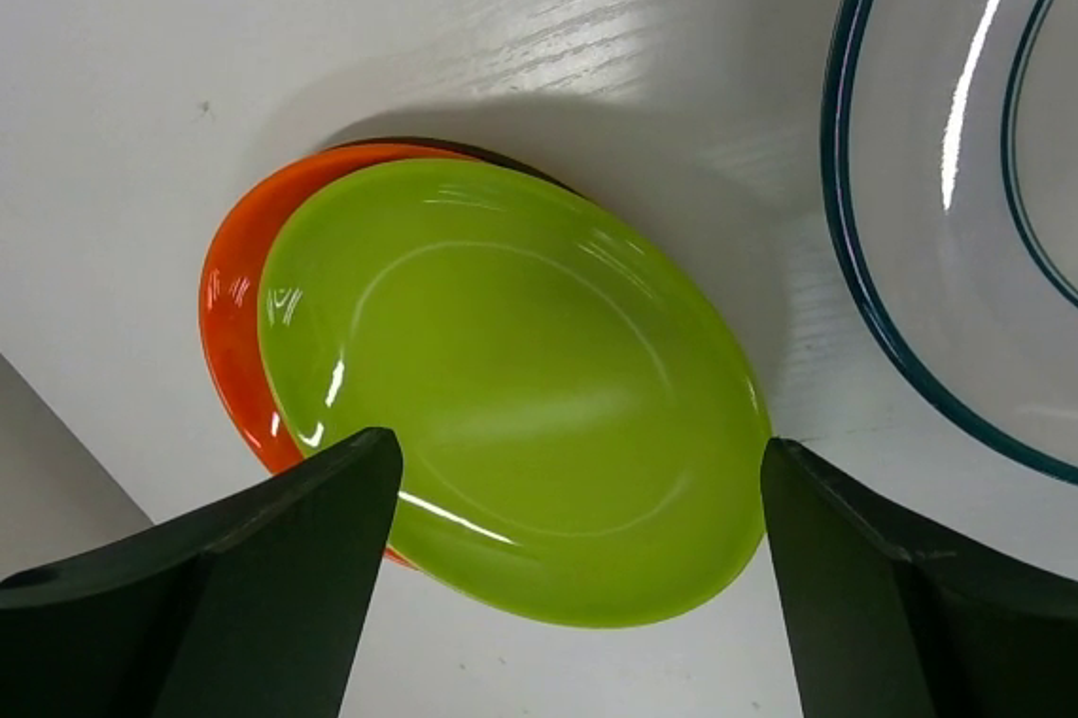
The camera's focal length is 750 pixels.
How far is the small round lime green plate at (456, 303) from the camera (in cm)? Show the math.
True size: about 15.0 cm
Edges: (330, 185), (709, 596)
Size in pixels = sqrt((709 - 330)^2 + (596 - 185)^2) = 559 px
Depth = focal length * true size / size in pixels = 750 * 15.0 / 559 = 20.1 cm
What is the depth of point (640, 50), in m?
0.17
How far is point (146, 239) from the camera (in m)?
0.24
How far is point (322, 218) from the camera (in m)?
0.18
